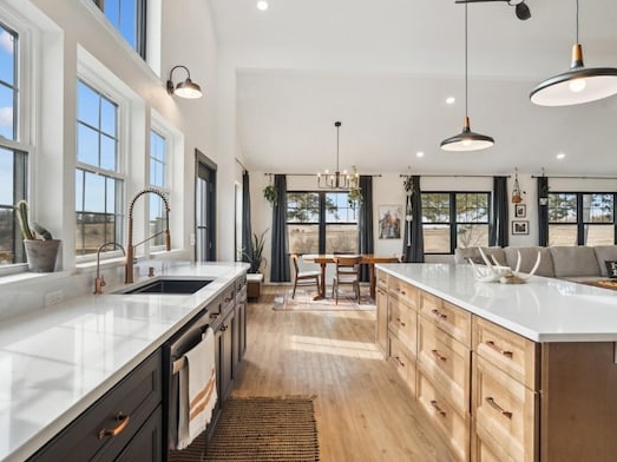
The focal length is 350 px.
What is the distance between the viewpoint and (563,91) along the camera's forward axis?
6.24 ft

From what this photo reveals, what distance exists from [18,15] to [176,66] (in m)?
1.61

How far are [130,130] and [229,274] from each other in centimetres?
130

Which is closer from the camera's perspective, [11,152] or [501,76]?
[11,152]

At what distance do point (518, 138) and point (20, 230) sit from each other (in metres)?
7.76

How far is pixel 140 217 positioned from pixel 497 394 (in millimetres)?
2527

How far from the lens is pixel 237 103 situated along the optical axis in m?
5.84

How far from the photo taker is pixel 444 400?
6.60 feet

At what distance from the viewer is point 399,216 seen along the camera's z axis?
7984 mm

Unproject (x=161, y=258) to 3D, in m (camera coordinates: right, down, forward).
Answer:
(-1.24, 0.23, 2.91)

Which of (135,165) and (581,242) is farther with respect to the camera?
(581,242)

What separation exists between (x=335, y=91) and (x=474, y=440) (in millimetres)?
5151

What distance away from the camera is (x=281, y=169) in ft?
25.4

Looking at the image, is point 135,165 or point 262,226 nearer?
point 135,165

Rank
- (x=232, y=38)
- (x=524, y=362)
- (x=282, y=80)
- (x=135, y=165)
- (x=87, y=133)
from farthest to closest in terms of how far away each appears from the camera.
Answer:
(x=282, y=80), (x=232, y=38), (x=135, y=165), (x=87, y=133), (x=524, y=362)

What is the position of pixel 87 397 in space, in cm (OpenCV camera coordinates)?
(-48, 36, 75)

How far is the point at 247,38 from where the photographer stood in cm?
458

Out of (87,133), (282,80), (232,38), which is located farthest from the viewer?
(282,80)

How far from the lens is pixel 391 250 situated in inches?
315

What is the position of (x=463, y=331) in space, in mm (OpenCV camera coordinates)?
(796, 520, 1813)

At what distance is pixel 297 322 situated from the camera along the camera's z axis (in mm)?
4682

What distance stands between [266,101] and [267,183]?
2308mm

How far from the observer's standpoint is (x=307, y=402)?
250 cm
